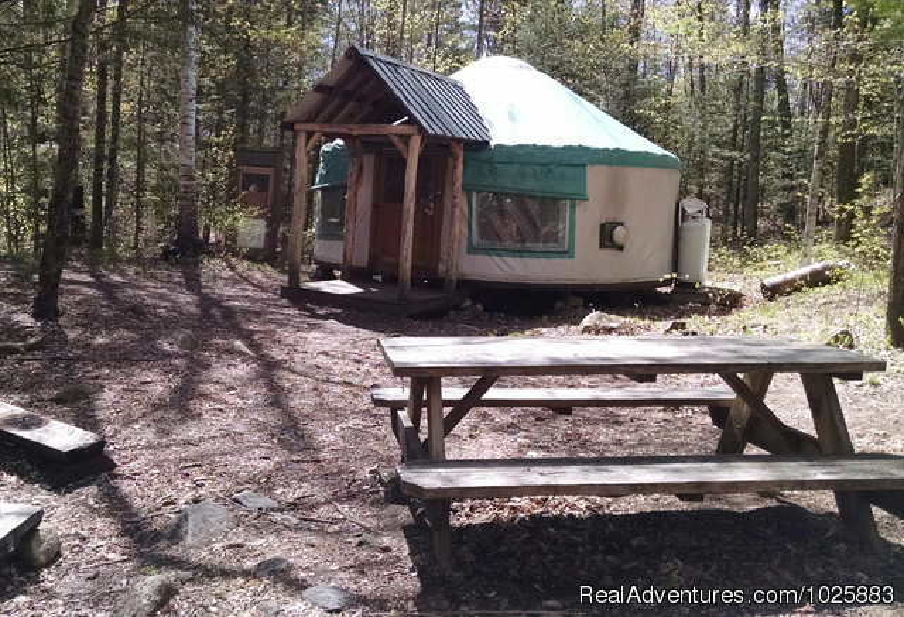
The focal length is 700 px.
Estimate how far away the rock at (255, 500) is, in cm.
288.5
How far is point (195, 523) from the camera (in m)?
2.60
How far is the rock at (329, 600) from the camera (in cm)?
216.4
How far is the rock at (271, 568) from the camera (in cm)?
233.4
